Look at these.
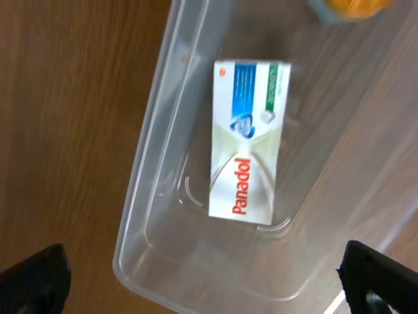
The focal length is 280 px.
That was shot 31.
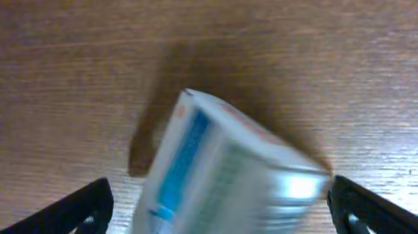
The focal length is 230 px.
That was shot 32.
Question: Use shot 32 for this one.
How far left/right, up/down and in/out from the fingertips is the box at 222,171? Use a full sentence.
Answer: The TCP reaches the box at 222,171 after a tool-frame translation of 0.0 in right, 0.8 in up and 0.5 in back.

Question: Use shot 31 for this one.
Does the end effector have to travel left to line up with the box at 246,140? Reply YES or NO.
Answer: NO

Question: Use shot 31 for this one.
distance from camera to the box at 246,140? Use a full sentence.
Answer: The estimated depth of the box at 246,140 from the camera is 8.3 in.

